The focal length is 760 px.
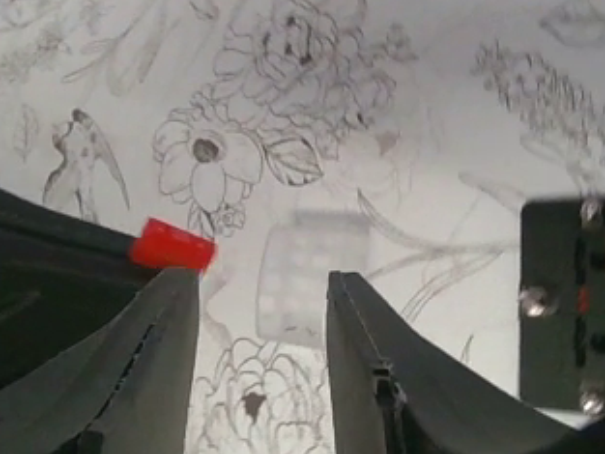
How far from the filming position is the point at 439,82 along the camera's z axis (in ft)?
1.202

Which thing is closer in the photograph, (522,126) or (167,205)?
(522,126)

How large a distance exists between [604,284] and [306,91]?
0.196 m

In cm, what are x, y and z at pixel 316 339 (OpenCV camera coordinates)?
(0.6, 5.6, 38.7)

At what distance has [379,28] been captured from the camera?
1.288 ft

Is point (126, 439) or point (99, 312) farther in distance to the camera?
point (99, 312)

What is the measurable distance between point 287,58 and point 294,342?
15.9cm

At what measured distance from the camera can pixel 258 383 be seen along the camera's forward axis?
0.405 metres

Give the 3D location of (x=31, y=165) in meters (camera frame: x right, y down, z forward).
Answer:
(-0.210, -0.048, 0.578)

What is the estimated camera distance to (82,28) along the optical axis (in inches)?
22.24

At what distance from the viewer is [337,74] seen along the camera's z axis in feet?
1.330

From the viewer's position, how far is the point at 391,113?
38.0 cm

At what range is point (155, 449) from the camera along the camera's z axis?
0.094 m

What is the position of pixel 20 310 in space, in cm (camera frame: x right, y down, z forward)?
(-7.0, 2.0, 18.5)

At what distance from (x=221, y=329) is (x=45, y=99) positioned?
26.9 centimetres

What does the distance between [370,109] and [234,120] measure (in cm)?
9.6

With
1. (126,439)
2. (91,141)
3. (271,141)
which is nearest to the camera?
(126,439)

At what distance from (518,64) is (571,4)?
0.033m

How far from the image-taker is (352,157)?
1.281ft

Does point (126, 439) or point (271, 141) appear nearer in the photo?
point (126, 439)

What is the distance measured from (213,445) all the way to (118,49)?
0.283 m

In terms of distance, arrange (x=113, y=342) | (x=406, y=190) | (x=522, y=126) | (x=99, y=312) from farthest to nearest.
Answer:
(x=406, y=190) > (x=522, y=126) > (x=99, y=312) > (x=113, y=342)

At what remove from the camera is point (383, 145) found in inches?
14.99
